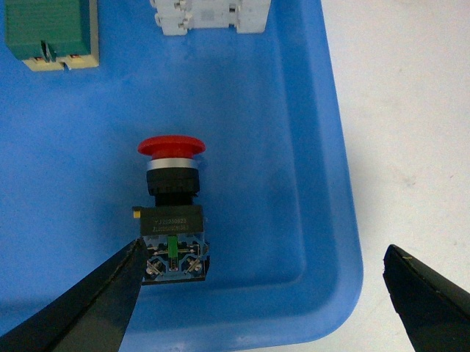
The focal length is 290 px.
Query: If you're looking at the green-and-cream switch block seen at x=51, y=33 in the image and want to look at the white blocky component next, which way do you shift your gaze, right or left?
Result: right
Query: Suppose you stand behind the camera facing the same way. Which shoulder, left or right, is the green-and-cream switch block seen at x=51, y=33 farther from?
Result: right
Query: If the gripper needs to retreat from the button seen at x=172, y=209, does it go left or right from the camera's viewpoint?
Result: right
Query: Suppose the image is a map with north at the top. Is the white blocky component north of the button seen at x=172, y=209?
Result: yes
